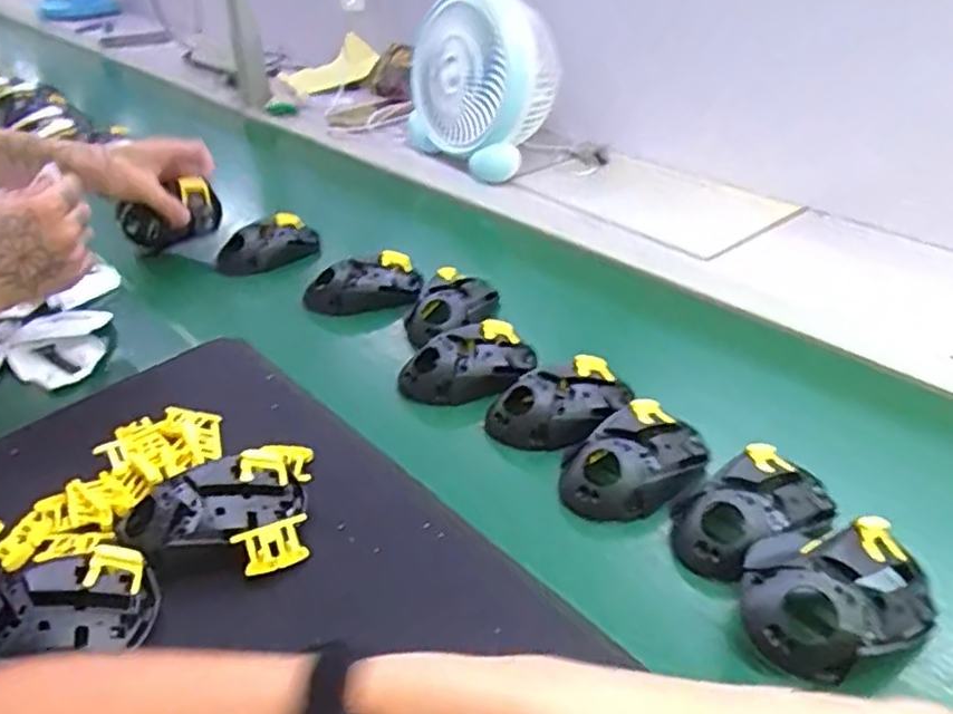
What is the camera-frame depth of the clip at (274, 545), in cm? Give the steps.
Opposite edges: (229, 543), (307, 517)
True size parallel to the image plane ≈ 5.0 cm
Size in pixels = √((307 − 229)² + (543 − 517)²) = 82 px
Focal length ≈ 720 px
Depth = focal length × true size / size in pixels = 720 × 5.0 / 82 = 43.9 cm
